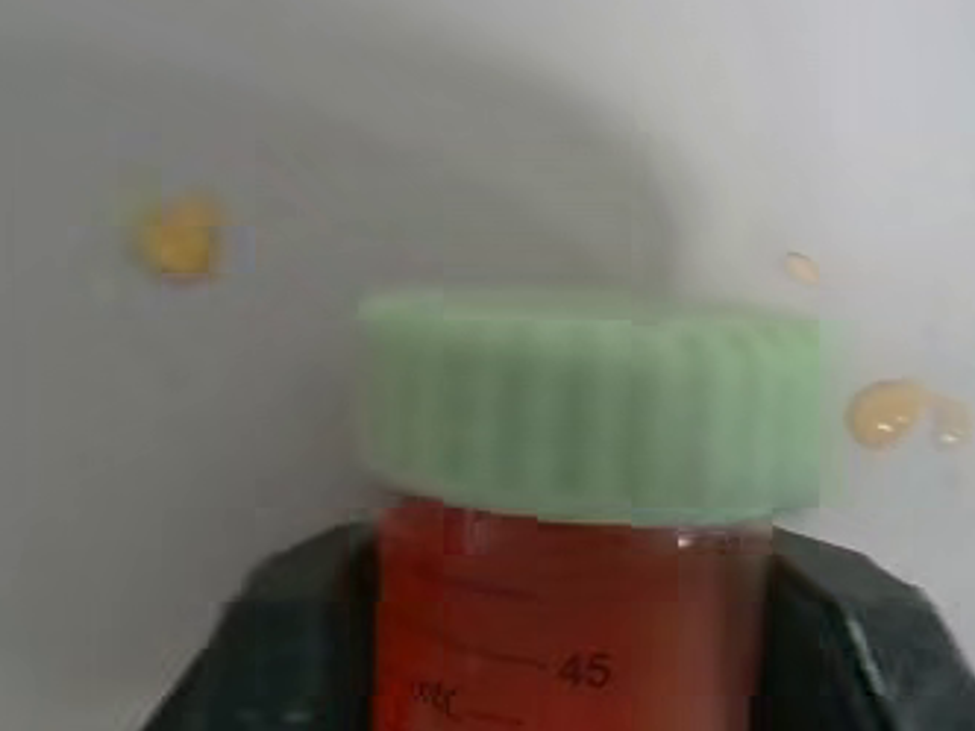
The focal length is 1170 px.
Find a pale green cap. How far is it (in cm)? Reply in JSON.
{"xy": [591, 409], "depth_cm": 8.0}
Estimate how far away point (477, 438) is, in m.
0.083
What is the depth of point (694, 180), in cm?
9.8
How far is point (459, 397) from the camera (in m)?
0.084
